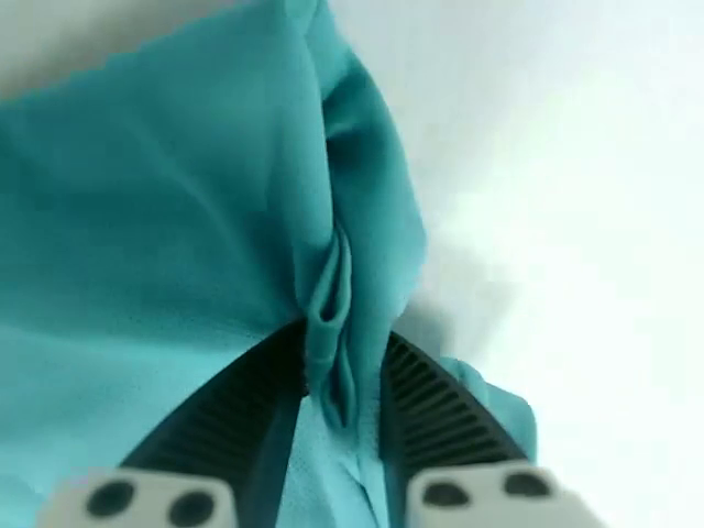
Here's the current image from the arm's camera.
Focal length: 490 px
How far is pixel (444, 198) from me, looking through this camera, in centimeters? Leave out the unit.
14.0
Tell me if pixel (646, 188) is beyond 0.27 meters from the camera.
no
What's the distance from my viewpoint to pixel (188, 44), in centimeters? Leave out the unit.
11.4
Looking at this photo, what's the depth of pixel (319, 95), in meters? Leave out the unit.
0.118
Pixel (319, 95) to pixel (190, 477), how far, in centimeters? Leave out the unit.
8.5
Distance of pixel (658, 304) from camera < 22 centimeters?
yes
